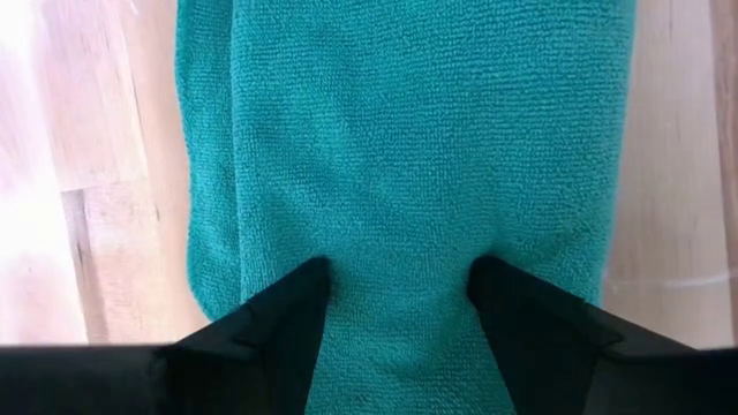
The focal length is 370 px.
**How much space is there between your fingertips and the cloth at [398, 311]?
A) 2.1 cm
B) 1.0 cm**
B

